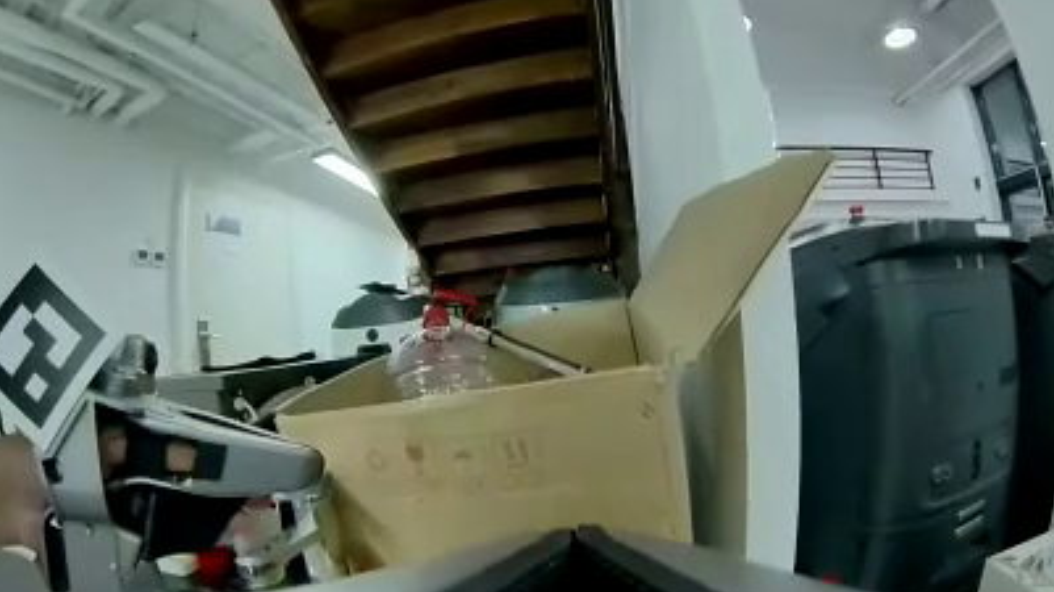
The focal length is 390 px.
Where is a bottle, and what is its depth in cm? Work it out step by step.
Pixel: (440, 361)
Edge pixels: (392, 353), (475, 339)
Size in the image = sqrt((475 - 392)**2 + (353 - 339)**2) = 84 px
True size ~ 17.5 cm
Depth = focal length * true size / size in the image = 390 * 17.5 / 84 = 81.2 cm
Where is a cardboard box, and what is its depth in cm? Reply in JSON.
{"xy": [432, 480], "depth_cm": 42.8}
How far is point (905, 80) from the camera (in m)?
4.564
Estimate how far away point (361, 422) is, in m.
0.434
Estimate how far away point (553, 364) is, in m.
0.670
